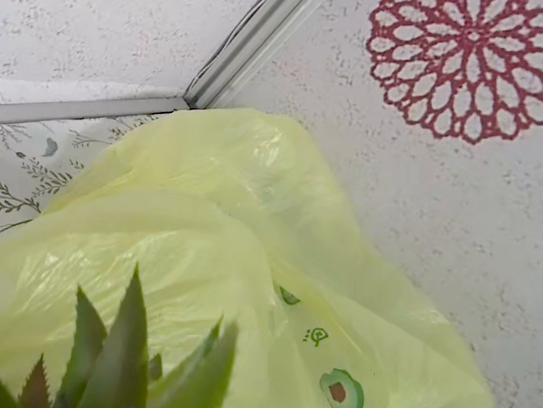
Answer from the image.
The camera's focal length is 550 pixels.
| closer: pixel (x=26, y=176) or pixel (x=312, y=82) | Pixel (x=26, y=176) |
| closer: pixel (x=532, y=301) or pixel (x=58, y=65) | Pixel (x=58, y=65) |
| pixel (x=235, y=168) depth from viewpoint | 61.1 cm |
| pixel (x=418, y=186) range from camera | 69.3 cm |
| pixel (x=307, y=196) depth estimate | 68.9 cm |
